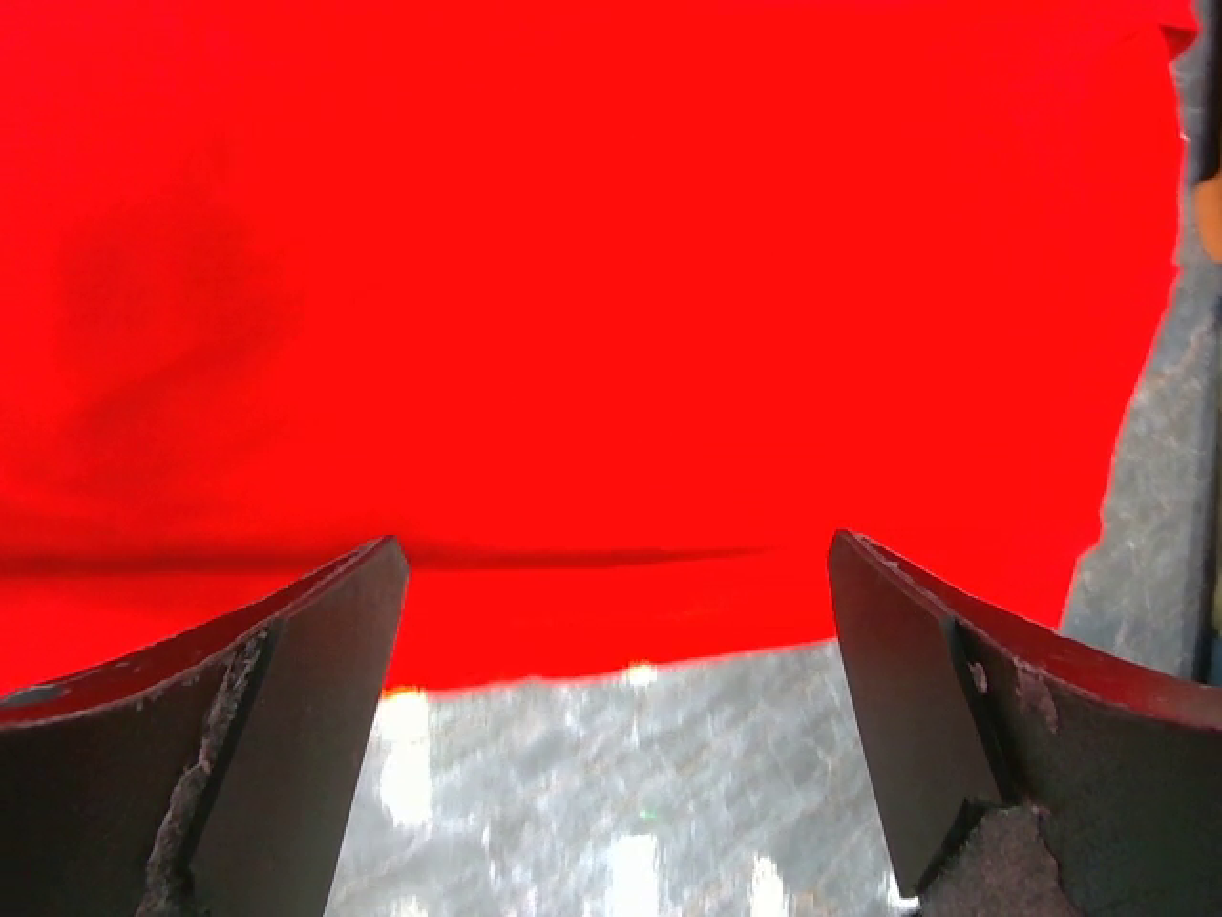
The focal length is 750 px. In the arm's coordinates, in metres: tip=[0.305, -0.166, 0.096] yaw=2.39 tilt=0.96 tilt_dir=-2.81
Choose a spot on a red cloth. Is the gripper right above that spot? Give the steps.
Red cloth: pixel (600, 300)
Spot straight below the gripper: (459, 509)
Gap right in the picture ≈ 0.047 m
Gap up in the picture ≈ 0.063 m
Picture right, in the arm's axes = (cos(yaw), sin(yaw)) = (cos(2.39), sin(2.39)) = (-0.731, 0.683)
Picture up, in the arm's axes = (-sin(yaw), cos(yaw)) = (-0.683, -0.731)
Move = gap right * picture right + gap up * picture up = 0.047 * (-0.731, 0.683) + 0.063 * (-0.683, -0.731) = (-0.077, -0.014) m
New position = tip + move = (0.305, -0.166) + (-0.077, -0.014) = (0.228, -0.180) m
Length of the move = sqrt((-0.077)^2 + (-0.014)^2) = 0.078 m
Lined up (within 0.02 m)? 0.078 >= 0.02, so no
